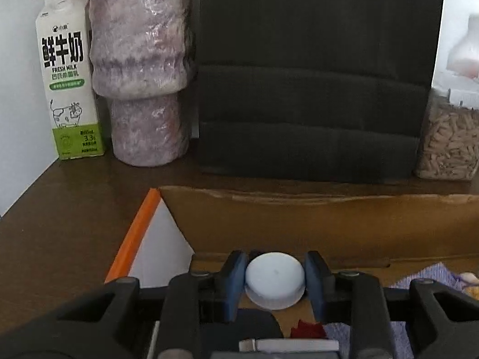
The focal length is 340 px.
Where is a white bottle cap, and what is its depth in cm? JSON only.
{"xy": [275, 275], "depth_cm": 12.8}
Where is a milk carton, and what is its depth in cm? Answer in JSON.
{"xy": [63, 33], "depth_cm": 33.4}
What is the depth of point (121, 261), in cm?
17.5
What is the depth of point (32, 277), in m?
0.237
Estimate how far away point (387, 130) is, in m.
0.370
